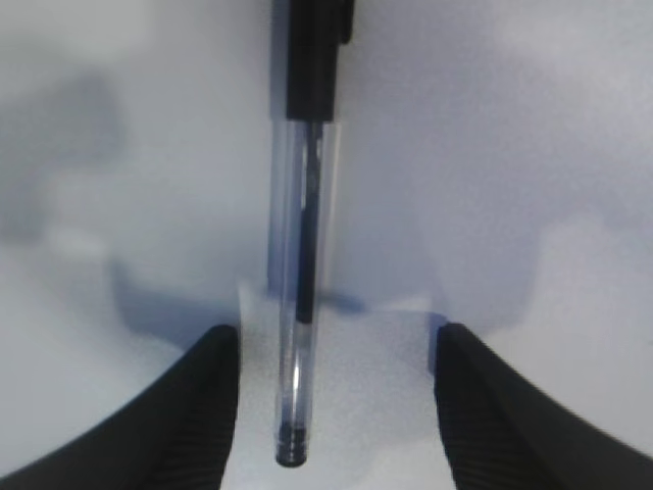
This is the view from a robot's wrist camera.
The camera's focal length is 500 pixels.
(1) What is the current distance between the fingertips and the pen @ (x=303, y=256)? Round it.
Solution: 3 centimetres
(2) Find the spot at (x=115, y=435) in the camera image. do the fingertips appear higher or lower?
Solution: higher
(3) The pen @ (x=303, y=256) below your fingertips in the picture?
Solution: no
